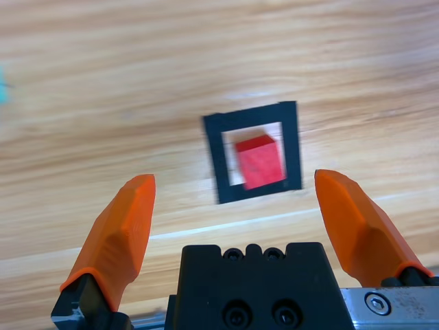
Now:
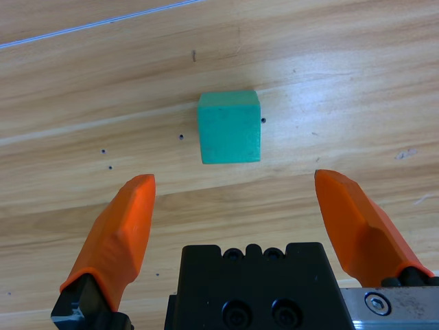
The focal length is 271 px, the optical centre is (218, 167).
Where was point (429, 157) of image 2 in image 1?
[146, 117]
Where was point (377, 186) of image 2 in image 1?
[115, 144]
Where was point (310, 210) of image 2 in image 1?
[67, 167]
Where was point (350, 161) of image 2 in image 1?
[85, 121]
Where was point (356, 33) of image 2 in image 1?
[56, 19]
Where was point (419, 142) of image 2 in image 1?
[133, 104]
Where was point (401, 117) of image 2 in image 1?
[112, 83]
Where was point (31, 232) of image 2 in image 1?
out of view
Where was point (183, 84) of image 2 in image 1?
out of view
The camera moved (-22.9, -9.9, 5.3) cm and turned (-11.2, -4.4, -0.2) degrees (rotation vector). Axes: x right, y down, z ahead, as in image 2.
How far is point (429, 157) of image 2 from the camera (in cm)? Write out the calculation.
Same point in image 1: (146, 117)
Lens distortion: small
Corrected for the turn = (146, 117) rotated by (11.2, 4.4, 0.2) degrees = (165, 61)
Shift in x = 165 - 429 = -264 px
Pixels from centre = 165 - 218 = -53 px
Depth = (focal length × move right - pixels from centre × move ahead) / shift = (271 × (-22.9) - (-53) × 5.3) / (-264) = (-6205.9 - (-280.9)) / (-264) = -5925 / (-264) = 22.4 cm
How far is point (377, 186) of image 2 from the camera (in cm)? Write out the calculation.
Same point in image 1: (115, 144)
Lens distortion: small
Corrected for the turn = (115, 144) rotated by (11.2, 4.4, 0.2) degrees = (135, 90)
Shift in x = 135 - 377 = -242 px
Pixels from centre = 135 - 218 = -83 px
Depth = (focal length × move right - pixels from centre × move ahead) / shift = (271 × (-22.9) - (-83) × 5.3) / (-242) = (-6205.9 - (-439.9)) / (-242) = -5766 / (-242) = 23.8 cm
